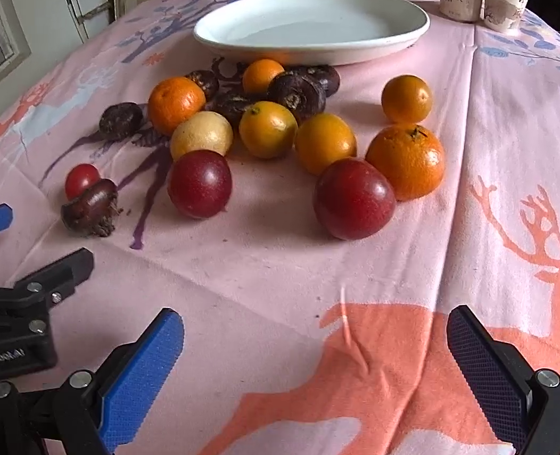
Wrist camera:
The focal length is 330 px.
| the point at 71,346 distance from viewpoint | 145 millimeters. |
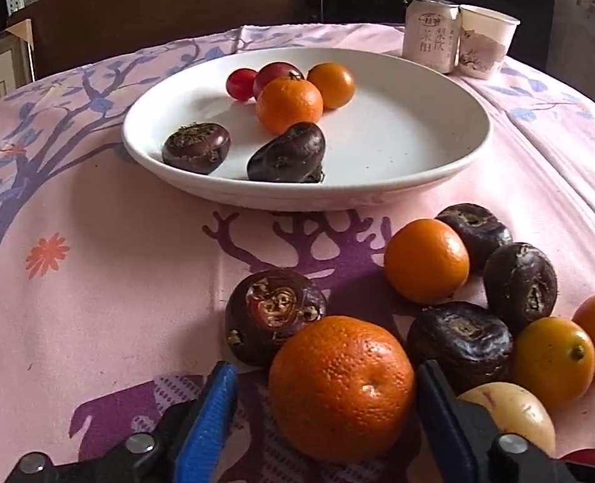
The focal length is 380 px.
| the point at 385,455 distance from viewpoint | 115 millimeters. |
